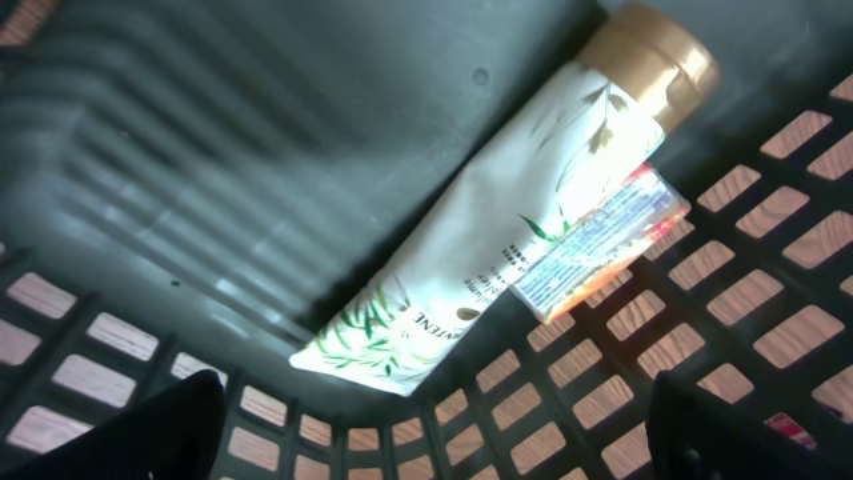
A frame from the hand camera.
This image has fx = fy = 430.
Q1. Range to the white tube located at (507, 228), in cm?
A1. 17.6 centimeters

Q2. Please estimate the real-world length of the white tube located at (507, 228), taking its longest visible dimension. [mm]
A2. 210 millimeters

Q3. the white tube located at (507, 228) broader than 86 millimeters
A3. no

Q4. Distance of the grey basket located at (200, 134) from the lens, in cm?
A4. 17.4 centimeters

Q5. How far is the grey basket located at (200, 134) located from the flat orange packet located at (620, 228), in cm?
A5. 17.6 centimeters

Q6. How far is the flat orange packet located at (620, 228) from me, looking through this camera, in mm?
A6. 180 millimeters

